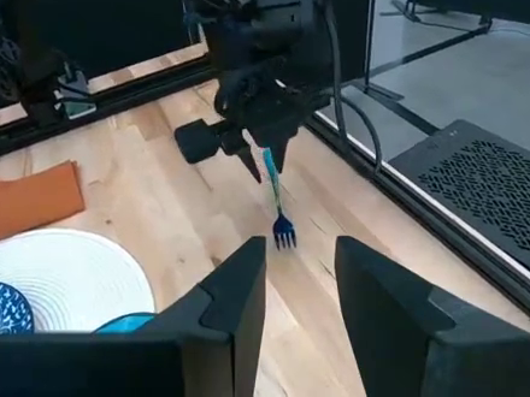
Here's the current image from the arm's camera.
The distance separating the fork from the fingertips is 35.2 cm.
